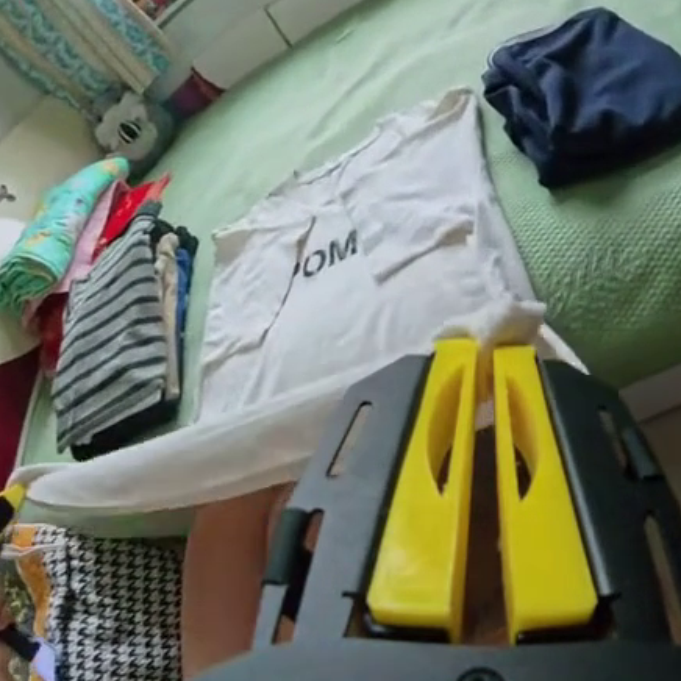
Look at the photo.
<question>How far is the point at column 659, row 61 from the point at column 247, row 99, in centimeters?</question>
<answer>139.5 centimeters.</answer>
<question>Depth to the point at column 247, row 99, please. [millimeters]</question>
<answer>1446 millimeters.</answer>
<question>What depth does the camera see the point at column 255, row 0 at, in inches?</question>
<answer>57.9 inches.</answer>
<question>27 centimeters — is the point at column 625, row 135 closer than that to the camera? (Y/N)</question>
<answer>N.</answer>
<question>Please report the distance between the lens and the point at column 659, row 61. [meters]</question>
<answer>0.346 meters.</answer>
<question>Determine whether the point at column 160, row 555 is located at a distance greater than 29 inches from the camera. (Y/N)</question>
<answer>Y.</answer>
